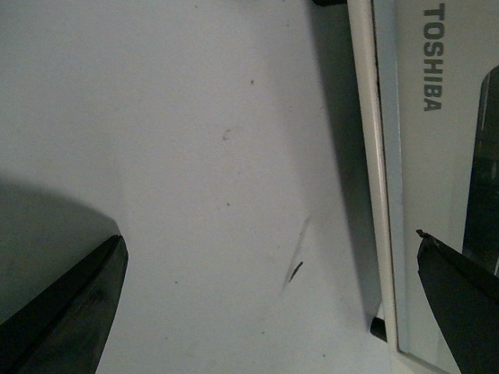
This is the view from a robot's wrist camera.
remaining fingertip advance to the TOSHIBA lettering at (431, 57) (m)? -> 0.046
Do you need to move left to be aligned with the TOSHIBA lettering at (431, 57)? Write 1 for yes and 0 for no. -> 0
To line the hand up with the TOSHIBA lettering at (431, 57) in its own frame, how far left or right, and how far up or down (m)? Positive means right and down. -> 0.059, -0.040
